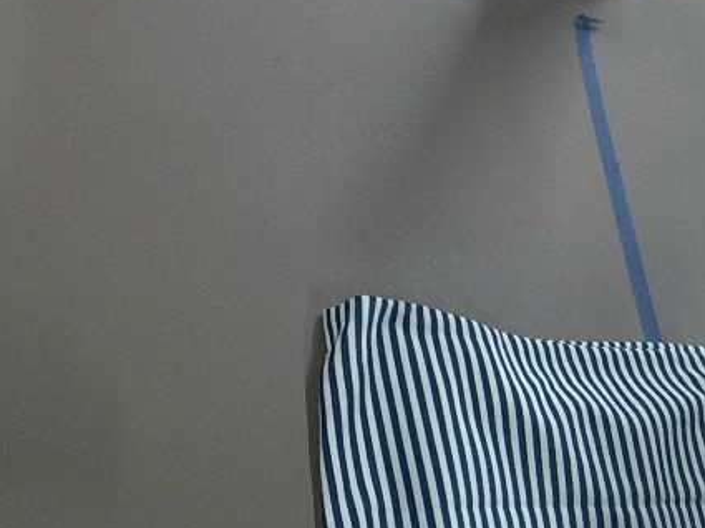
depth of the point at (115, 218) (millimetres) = 322
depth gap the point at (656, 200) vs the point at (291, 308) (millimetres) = 100
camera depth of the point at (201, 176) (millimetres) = 345
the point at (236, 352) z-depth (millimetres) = 314
